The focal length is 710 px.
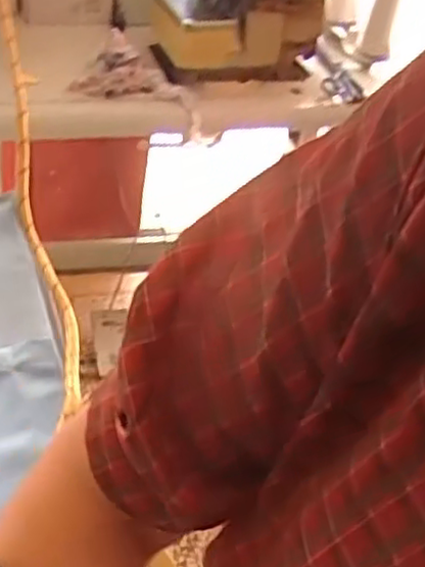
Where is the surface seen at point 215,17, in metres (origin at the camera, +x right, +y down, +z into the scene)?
(-0.001, -0.517, 1.529)

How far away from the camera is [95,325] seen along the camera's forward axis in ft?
6.26

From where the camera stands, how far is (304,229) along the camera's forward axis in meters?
0.27

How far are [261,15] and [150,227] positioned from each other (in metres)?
0.83

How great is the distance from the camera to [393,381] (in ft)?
0.79

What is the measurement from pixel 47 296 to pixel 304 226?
0.59 m

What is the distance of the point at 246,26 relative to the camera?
58.39 inches

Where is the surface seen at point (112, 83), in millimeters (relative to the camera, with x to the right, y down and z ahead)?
(-193, -373, 1422)

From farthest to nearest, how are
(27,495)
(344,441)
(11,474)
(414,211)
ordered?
1. (11,474)
2. (27,495)
3. (344,441)
4. (414,211)

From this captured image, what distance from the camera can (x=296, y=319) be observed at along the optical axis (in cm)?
26.6

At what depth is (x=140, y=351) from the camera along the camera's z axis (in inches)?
11.60

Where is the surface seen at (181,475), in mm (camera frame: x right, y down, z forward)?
(-13, 82, 297)

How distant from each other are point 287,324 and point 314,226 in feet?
0.12

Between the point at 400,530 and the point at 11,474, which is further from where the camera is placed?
the point at 11,474

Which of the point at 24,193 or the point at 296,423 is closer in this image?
the point at 296,423

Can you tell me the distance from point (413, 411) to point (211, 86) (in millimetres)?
1355

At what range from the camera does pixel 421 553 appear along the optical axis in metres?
0.22

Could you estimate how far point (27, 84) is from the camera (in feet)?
4.60

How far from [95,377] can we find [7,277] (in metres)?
1.10

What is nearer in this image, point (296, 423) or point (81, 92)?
point (296, 423)

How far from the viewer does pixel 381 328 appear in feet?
0.77

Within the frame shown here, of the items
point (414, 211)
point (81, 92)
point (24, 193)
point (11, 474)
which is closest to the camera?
point (414, 211)
